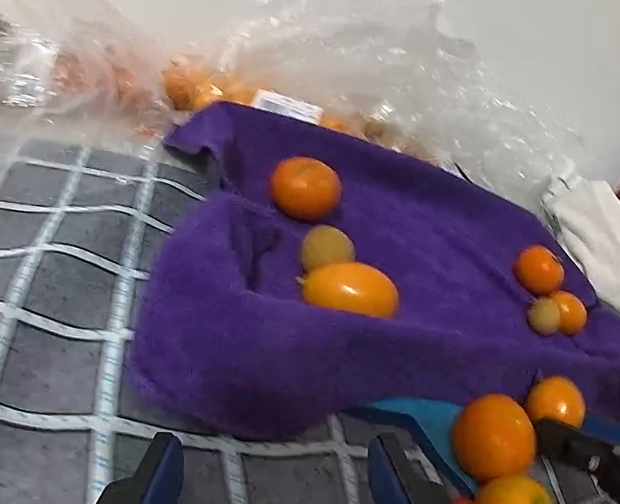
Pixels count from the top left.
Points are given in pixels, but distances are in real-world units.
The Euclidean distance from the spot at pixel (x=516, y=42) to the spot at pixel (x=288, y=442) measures 55 cm.
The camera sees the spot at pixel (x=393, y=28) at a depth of 42 cm.
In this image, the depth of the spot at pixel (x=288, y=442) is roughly 14 cm.
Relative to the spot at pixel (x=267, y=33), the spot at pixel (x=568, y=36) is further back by 9 cm.
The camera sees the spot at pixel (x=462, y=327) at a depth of 24 cm.
